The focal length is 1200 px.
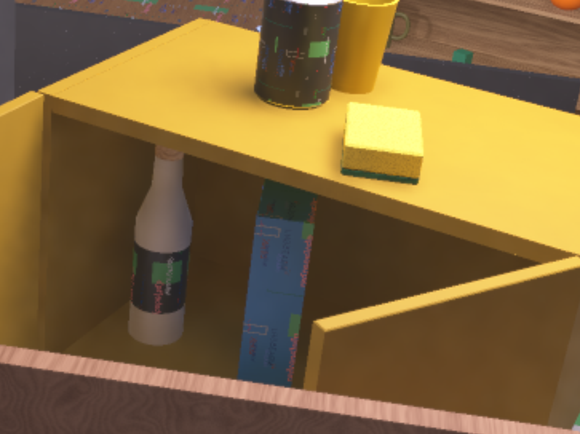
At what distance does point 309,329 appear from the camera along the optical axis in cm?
136.5

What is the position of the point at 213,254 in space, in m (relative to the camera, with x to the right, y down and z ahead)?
(-0.095, 0.047, 1.477)

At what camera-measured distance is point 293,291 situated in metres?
1.186

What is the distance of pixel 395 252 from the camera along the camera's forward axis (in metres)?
1.364

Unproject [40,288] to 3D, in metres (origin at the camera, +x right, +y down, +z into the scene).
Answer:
(-0.251, 0.072, 1.197)

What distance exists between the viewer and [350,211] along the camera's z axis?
1370mm

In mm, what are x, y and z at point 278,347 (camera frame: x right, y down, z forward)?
(-11, 133, 1215)

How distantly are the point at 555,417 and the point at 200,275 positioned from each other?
521mm

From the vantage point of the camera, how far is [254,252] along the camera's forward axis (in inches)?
46.06

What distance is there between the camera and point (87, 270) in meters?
1.261

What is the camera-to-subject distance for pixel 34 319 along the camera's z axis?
1.207 metres

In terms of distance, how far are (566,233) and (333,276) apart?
1.578 ft

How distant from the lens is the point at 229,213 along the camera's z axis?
1444 millimetres

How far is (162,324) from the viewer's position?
1.287 m

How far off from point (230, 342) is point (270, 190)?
206 millimetres
